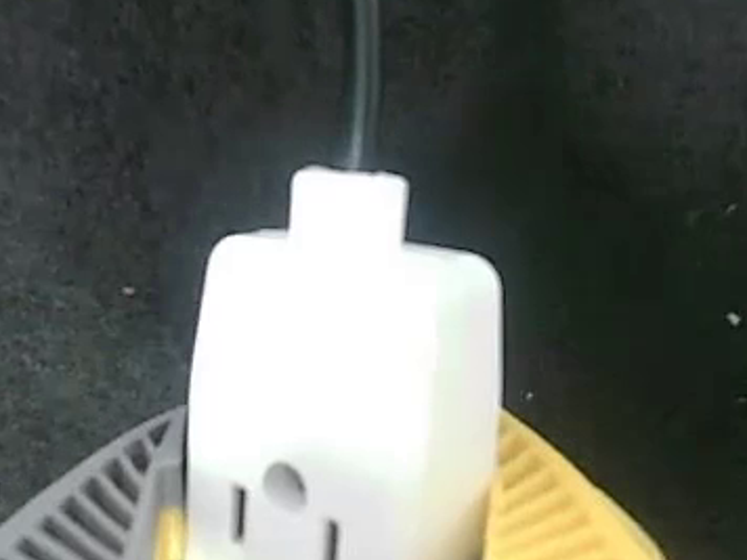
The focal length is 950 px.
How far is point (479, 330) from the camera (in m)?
0.104
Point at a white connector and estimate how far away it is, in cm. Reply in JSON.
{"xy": [343, 431], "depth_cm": 10.1}
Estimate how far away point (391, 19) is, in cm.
12.1
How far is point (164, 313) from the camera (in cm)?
13.3
